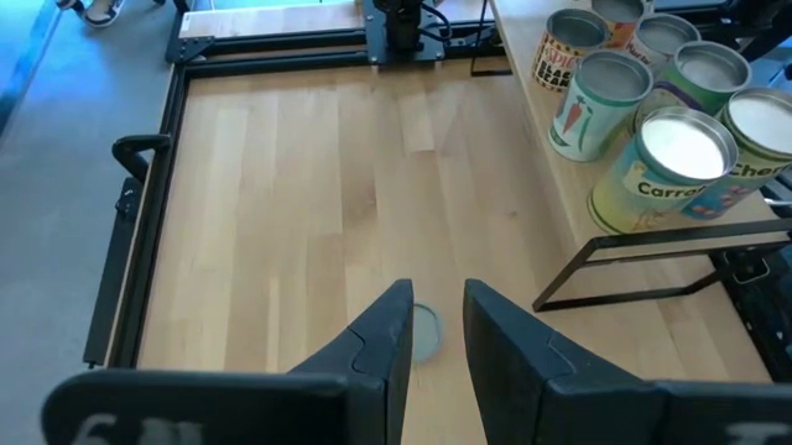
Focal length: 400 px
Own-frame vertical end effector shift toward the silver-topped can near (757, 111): up
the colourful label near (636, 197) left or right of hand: right
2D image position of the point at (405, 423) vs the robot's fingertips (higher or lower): lower
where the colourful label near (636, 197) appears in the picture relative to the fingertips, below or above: above
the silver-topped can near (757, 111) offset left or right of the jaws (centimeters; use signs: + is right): 26.8
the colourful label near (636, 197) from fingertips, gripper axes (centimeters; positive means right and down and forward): [17.8, 3.1, 21.0]
